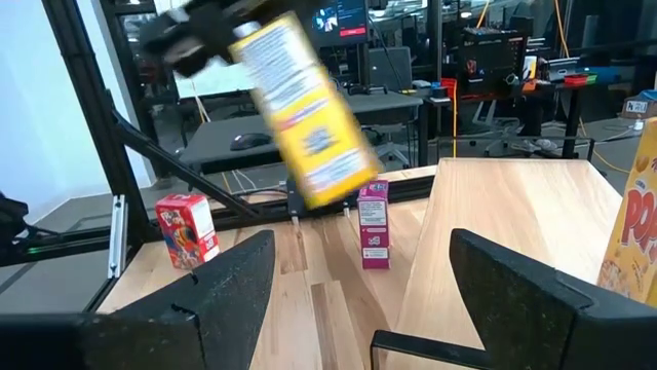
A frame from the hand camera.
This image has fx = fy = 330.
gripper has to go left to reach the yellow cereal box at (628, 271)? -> No
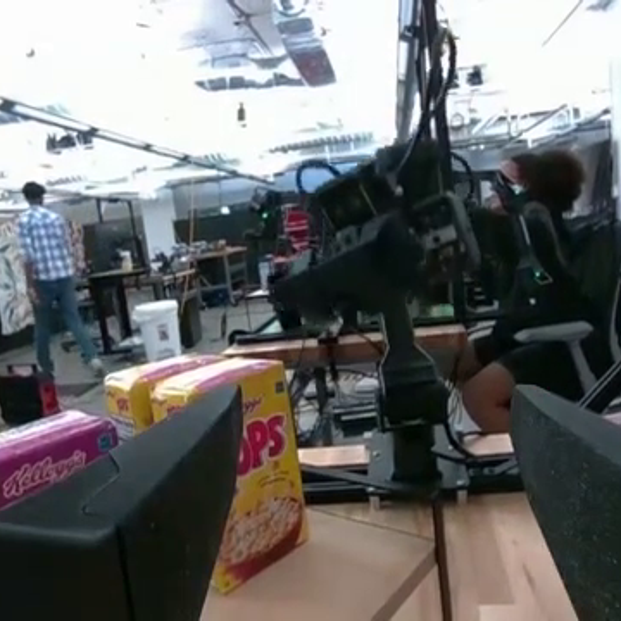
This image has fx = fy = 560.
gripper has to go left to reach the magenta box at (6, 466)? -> Yes
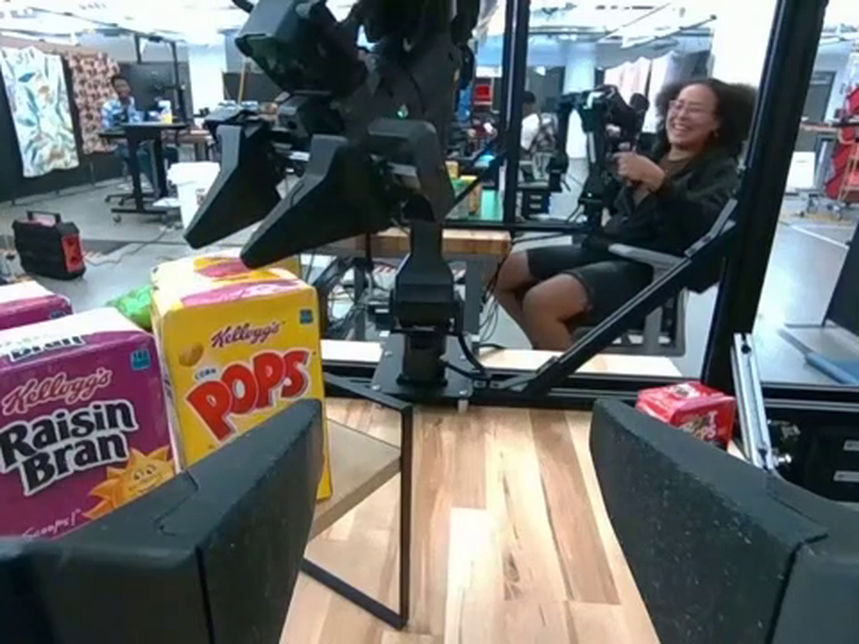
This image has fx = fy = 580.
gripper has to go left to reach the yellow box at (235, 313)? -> Yes
